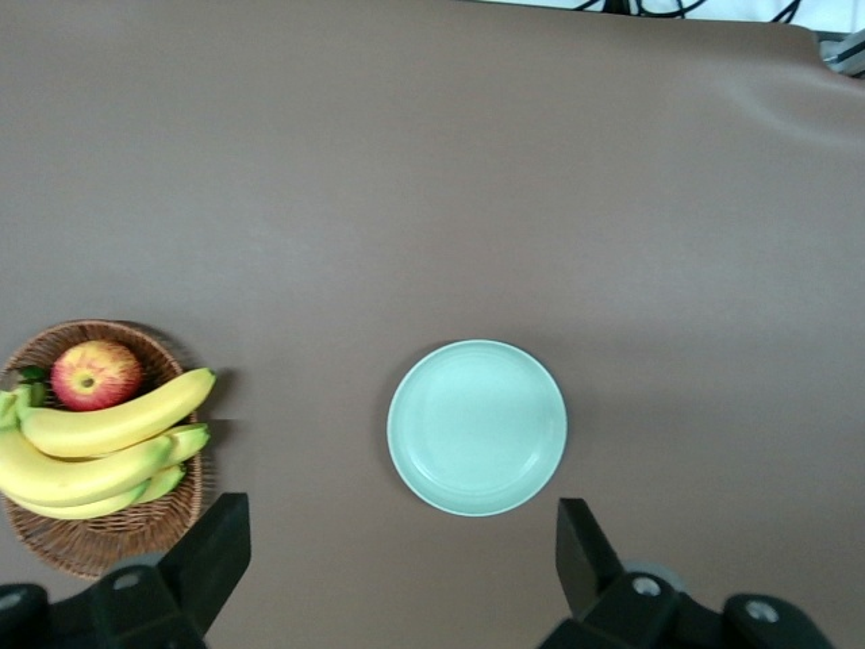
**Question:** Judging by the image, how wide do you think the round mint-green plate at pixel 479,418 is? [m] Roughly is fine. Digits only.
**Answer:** 0.20

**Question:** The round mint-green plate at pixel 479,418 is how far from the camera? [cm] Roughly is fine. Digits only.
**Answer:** 60

